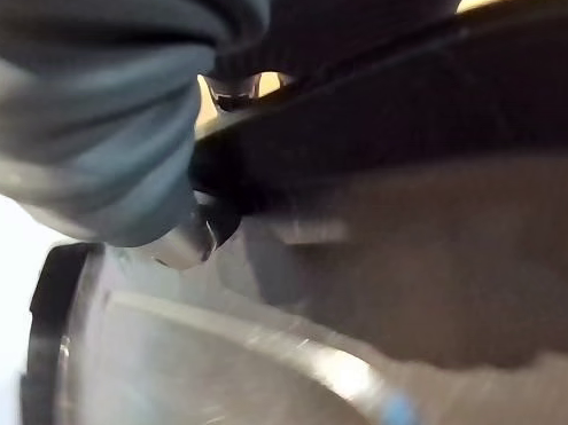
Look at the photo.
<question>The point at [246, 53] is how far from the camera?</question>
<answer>~0.078 m</answer>
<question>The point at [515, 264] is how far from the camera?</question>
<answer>~0.094 m</answer>
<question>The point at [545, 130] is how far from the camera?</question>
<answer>~0.088 m</answer>
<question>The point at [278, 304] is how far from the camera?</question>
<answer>~0.115 m</answer>
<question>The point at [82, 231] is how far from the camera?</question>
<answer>~0.072 m</answer>
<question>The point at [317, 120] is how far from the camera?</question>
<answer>~0.107 m</answer>
